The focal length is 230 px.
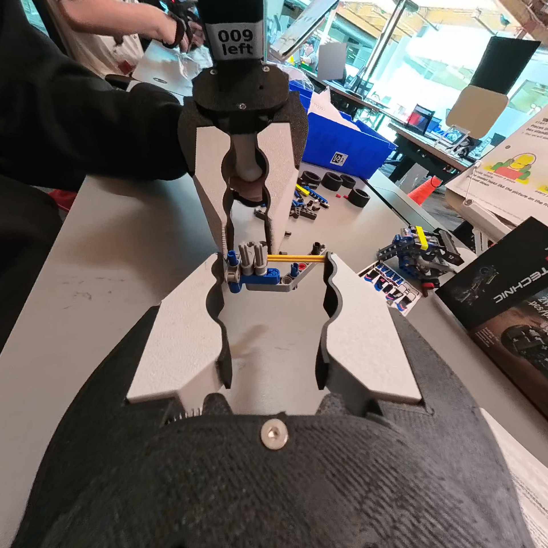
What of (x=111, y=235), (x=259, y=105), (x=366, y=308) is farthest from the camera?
(x=111, y=235)

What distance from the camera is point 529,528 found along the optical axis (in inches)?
6.48

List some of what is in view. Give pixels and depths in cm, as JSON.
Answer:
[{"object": "Technic assembly", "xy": [261, 275], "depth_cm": 14.0}, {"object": "yellow axle", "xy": [295, 258], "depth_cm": 14.3}]

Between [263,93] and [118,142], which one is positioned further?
[118,142]

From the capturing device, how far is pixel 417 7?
325.2 cm

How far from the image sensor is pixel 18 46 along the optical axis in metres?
0.204

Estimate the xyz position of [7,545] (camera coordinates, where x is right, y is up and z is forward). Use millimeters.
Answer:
(-108, -110, 93)

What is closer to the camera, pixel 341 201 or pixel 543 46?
pixel 341 201

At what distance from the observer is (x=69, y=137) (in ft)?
0.792

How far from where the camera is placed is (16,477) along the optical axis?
4.14 inches

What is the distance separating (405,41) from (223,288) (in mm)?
6743

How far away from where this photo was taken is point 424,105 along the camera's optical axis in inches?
171.02

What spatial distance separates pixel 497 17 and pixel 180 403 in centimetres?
732.9

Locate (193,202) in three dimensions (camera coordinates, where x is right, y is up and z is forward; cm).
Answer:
(-10.4, 9.3, 29.9)

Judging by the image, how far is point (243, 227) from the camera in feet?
0.983

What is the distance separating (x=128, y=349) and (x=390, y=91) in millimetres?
6462

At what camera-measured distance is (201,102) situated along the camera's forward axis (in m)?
0.169

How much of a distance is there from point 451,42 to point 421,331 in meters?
6.496
